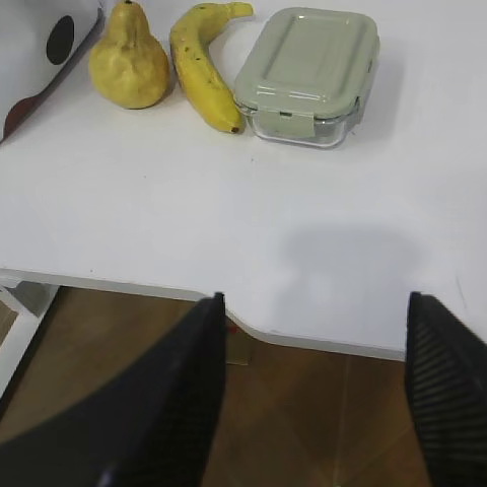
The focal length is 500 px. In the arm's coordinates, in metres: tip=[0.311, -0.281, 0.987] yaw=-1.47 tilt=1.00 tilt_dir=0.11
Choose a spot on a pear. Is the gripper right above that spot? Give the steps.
Pear: at (129, 61)
Spot straight below the gripper: (317, 460)
Offset right in the picture ≈ -0.155 m
Offset up in the picture ≈ 0.313 m
Picture right, in the arm's axes = (cos(yaw), sin(yaw)) = (cos(-1.47), sin(-1.47)) = (0.101, -0.995)
Picture up, in the arm's axes = (-sin(yaw), cos(yaw)) = (0.995, 0.101)
Move = offset right × picture right + offset up × picture up = -0.155 × (0.101, -0.995) + 0.313 × (0.995, 0.101) = (0.296, 0.186) m
Target = tip + move = (0.311, -0.281) + (0.296, 0.186) = (0.607, -0.095) m
Distance to move = √(0.296² + 0.186²) = 0.350 m
Lined up (within 0.02 m)? 0.350 ≥ 0.02, so no
